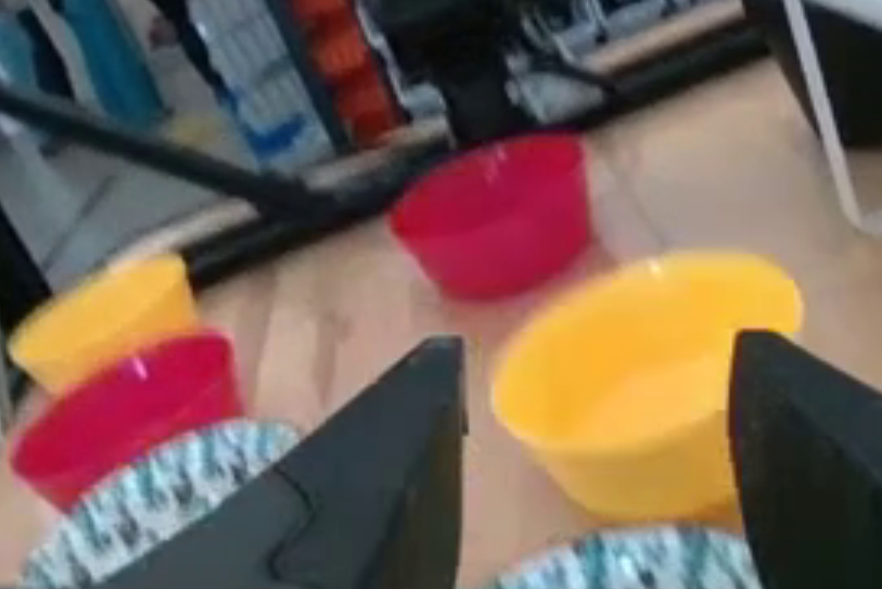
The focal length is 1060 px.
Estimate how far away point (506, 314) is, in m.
0.55
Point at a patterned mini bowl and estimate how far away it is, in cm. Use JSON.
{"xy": [161, 496], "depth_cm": 43.2}
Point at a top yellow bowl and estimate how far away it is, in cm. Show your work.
Pixel: (151, 297)
Edges: (18, 363), (188, 280)
Apparent size = √((188 − 18)² + (363 − 280)²) = 189 px
Real size ≈ 11.5 cm
Depth = focal length × real size / apparent size = 1060 × 11.5 / 189 = 64.5 cm
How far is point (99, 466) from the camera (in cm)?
49.5
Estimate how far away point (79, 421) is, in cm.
53.8
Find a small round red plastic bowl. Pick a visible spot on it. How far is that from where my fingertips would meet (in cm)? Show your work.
Where the fingertips would meet: pixel (591, 377), depth ≈ 10.9 cm
Small round red plastic bowl: pixel (167, 395), depth ≈ 54.6 cm
Forward = object depth − fingertip depth = 54.6 − 10.9 = 43.7 cm
Right of the fingertips ≈ -17.7 cm
Down from the fingertips ≈ 8.4 cm
Total distance = √(forward² + right² + down²) = √(43.7² + (-17.7)² + 8.4²) = 47.9 cm
